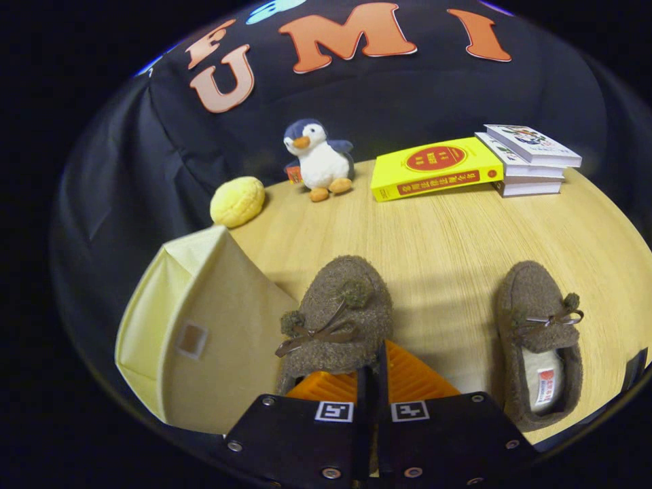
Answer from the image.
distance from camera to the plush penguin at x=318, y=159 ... 18.8 inches
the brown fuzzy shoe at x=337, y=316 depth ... 5.1 inches
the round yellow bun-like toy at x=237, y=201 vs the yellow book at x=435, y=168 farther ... the round yellow bun-like toy
